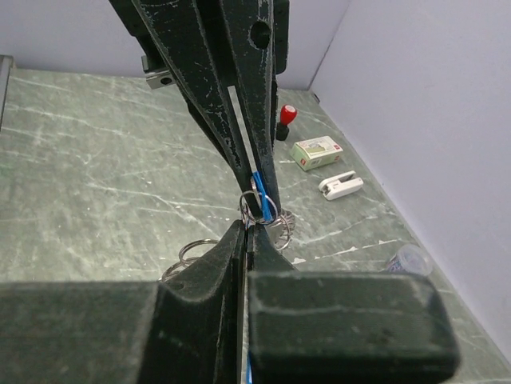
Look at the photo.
Question: Jaw opening for the white stapler @ [343, 184]?
(A) 4.4 cm
(B) 8.7 cm
Answer: (A)

